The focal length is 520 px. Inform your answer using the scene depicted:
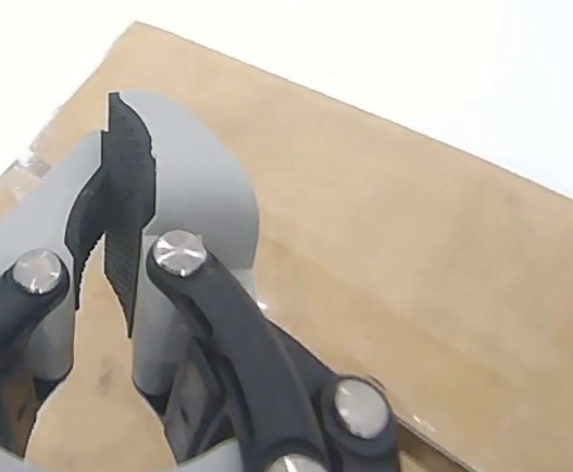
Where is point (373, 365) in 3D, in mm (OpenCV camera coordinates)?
(35, 54, 256)

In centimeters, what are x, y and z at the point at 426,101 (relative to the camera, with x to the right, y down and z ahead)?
(11.3, -11.1, 46.1)

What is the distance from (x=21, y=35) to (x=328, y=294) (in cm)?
50.8

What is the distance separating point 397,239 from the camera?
269 millimetres

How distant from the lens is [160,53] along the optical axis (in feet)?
1.036

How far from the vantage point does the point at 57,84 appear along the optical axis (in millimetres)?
517

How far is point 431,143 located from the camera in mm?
279

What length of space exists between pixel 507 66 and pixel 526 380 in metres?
0.297

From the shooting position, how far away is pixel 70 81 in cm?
51.7

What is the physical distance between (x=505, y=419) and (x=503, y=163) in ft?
0.803

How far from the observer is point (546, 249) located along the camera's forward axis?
260mm

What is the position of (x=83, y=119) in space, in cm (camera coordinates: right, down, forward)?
(-12.6, -7.2, 30.6)

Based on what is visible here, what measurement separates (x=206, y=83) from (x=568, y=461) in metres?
0.236

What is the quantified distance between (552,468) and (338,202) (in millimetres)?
130

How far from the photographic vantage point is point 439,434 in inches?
9.66

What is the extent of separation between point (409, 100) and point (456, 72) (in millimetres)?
44

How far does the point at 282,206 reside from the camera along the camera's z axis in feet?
0.916

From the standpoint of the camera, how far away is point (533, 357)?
25.0cm
